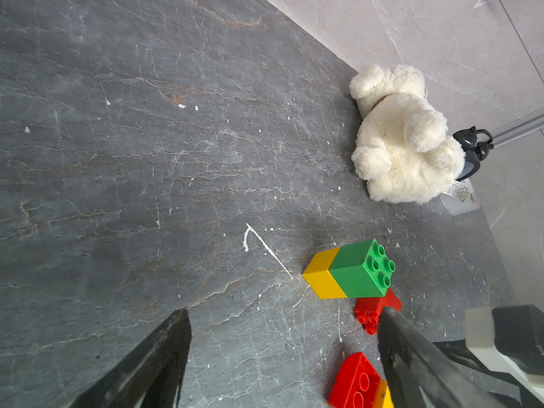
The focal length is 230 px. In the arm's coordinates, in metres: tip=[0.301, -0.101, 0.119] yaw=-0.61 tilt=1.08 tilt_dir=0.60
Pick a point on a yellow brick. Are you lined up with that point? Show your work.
Yellow brick: at (317, 275)
Going straight down, the gripper lands at: (206, 326)
Gap right in the image ≈ 0.096 m
Gap up in the image ≈ 0.041 m
Image right, in the arm's axes = (cos(yaw), sin(yaw)) = (cos(-0.61), sin(-0.61)) = (0.820, -0.573)
Image up, in the arm's axes = (-sin(yaw), cos(yaw)) = (0.573, 0.820)
Move = gap right * image right + gap up * image up = 0.096 * (0.820, -0.573) + 0.041 * (0.573, 0.820) = (0.102, -0.021) m
New position = tip + move = (0.301, -0.101) + (0.102, -0.021) = (0.403, -0.122) m
Length of the move = sqrt(0.102^2 + (-0.021)^2) = 0.104 m
Lined up (within 0.02 m)? 0.104 >= 0.02, so no
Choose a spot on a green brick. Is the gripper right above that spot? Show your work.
Green brick: at (362, 268)
Going straight down, the gripper lands at: (206, 326)
Gap right in the image ≈ 0.097 m
Gap up in the image ≈ 0.038 m
Image right, in the arm's axes = (cos(yaw), sin(yaw)) = (cos(-0.61), sin(-0.61)) = (0.820, -0.573)
Image up, in the arm's axes = (-sin(yaw), cos(yaw)) = (0.573, 0.820)
Move = gap right * image right + gap up * image up = 0.097 * (0.820, -0.573) + 0.038 * (0.573, 0.820) = (0.101, -0.024) m
New position = tip + move = (0.301, -0.101) + (0.101, -0.024) = (0.402, -0.125) m
Length of the move = sqrt(0.101^2 + (-0.024)^2) = 0.104 m
Lined up (within 0.02 m)? 0.104 >= 0.02, so no
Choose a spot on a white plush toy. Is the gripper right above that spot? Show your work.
White plush toy: at (408, 157)
Going straight down, the gripper lands at: (206, 326)
Gap right in the image ≈ 0.236 m
Gap up in the image ≈ 0.199 m
Image right, in the arm's axes = (cos(yaw), sin(yaw)) = (cos(-0.61), sin(-0.61)) = (0.820, -0.573)
Image up, in the arm's axes = (-sin(yaw), cos(yaw)) = (0.573, 0.820)
Move = gap right * image right + gap up * image up = 0.236 * (0.820, -0.573) + 0.199 * (0.573, 0.820) = (0.308, 0.028) m
New position = tip + move = (0.301, -0.101) + (0.308, 0.028) = (0.609, -0.073) m
Length of the move = sqrt(0.308^2 + 0.028^2) = 0.309 m
Lined up (within 0.02 m)? 0.309 >= 0.02, so no
